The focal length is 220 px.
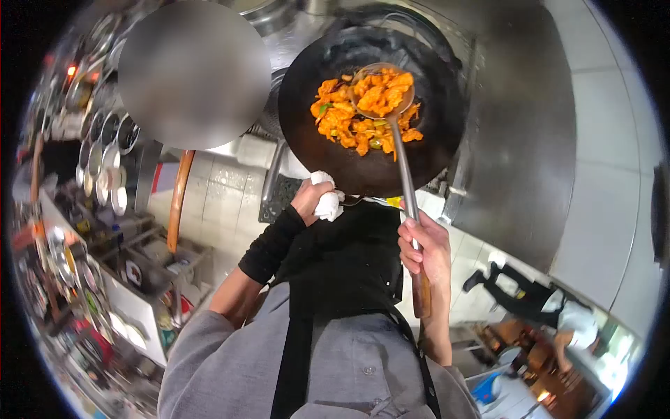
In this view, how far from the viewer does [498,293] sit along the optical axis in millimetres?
1913

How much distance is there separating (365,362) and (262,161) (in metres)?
0.612

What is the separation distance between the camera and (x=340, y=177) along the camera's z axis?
48.9 centimetres

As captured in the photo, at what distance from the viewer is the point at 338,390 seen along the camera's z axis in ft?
0.501

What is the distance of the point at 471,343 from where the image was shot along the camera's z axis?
1.566 m

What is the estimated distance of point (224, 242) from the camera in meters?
1.482

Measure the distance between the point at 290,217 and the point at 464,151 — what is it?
0.675m

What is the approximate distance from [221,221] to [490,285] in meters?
2.621

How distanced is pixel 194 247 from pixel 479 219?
1.735 meters

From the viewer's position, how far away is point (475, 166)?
70.4 cm

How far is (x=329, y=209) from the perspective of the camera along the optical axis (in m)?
0.407

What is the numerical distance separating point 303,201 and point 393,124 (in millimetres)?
253

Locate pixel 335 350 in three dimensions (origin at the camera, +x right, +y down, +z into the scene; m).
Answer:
(-0.007, 0.156, 0.213)

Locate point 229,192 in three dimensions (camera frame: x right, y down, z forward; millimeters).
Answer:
(-812, -165, 1411)

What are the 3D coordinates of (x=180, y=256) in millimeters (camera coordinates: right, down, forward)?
(-1158, 299, 1210)

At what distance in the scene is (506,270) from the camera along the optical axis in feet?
5.557

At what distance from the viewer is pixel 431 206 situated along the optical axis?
733 mm
